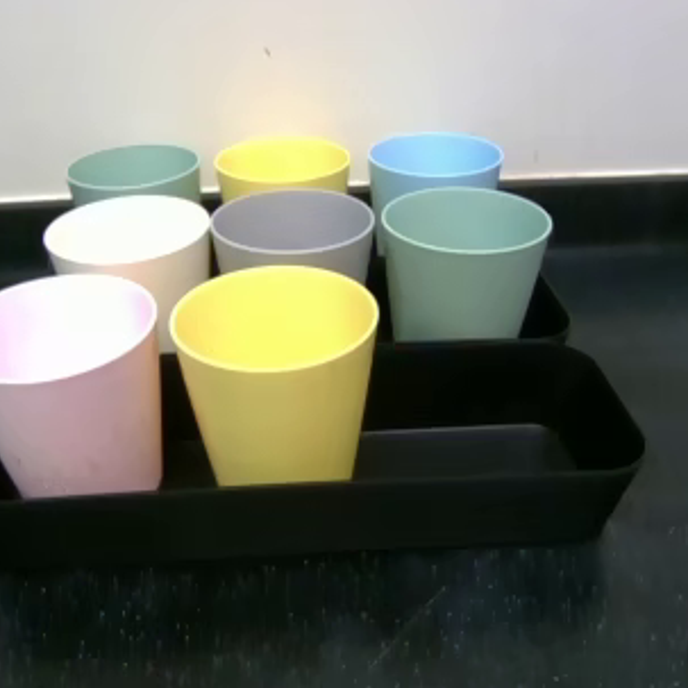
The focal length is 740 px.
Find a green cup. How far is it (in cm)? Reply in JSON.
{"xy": [466, 232], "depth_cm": 38.5}
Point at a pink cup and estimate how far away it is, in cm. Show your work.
Position in the image: (53, 355)
Edge pixels: (47, 278), (57, 494)
Span in the image = √((57 - 47)² + (494 - 278)²) = 216 px
Physical span ≈ 8.7 cm
Distance from the camera = focal length · physical span / span in the image = 740 · 8.7 / 216 = 29.8 cm
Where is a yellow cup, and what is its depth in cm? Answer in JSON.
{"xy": [273, 323], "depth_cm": 30.4}
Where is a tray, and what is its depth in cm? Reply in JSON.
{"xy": [500, 446], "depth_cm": 34.1}
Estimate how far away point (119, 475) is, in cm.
28.5
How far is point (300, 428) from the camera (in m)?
0.267
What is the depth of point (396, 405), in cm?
34.5
